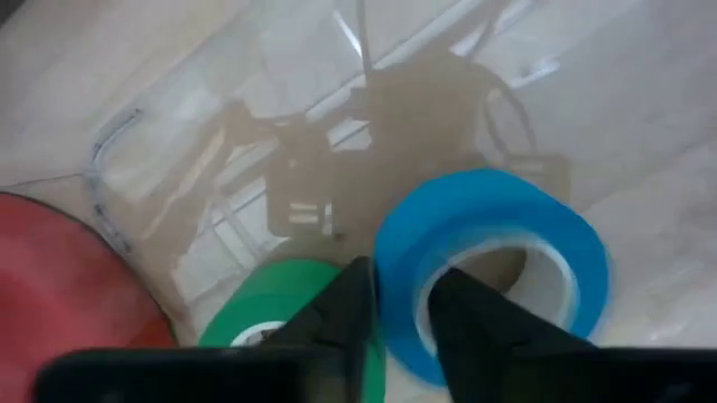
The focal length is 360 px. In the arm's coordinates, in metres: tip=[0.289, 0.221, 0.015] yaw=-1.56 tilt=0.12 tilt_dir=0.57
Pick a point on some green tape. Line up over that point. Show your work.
Green tape: at (269, 308)
Spot straight below the gripper: (394, 268)
Gap right in the image ≈ -0.035 m
Gap up in the image ≈ -0.009 m
Image right, in the arm's axes = (cos(yaw), sin(yaw)) = (cos(-1.56), sin(-1.56)) = (0.011, -1.000)
Image up, in the arm's axes = (-sin(yaw), cos(yaw)) = (1.000, 0.011)
Move = gap right × image right + gap up × image up = -0.035 × (0.011, -1.000) + (-0.009) × (1.000, 0.011) = (-0.009, 0.035) m
Goal = tip + move = (0.289, 0.221) + (-0.009, 0.035) = (0.280, 0.256) m
Length of the move = √((-0.009)² + 0.035²) = 0.036 m
Lined up before moving (within 0.02 m)? 0.036 ≥ 0.02, so no
